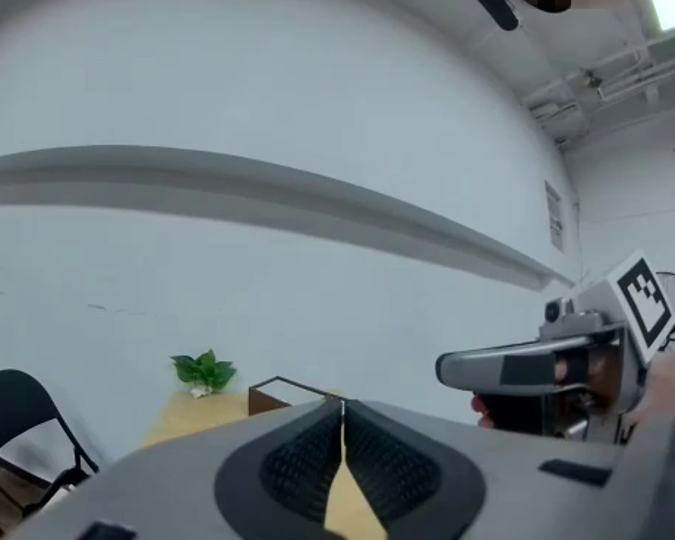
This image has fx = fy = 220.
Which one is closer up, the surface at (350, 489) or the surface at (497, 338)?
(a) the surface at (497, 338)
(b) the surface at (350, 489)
(b) the surface at (350, 489)
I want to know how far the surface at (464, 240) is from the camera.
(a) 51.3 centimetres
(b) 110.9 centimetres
(b) 110.9 centimetres
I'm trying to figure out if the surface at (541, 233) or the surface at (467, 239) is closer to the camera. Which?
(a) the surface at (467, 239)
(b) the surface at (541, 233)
(a) the surface at (467, 239)
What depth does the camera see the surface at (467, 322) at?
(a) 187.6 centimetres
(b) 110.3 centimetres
(b) 110.3 centimetres
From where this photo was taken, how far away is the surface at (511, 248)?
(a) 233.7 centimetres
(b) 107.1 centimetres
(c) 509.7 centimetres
(b) 107.1 centimetres
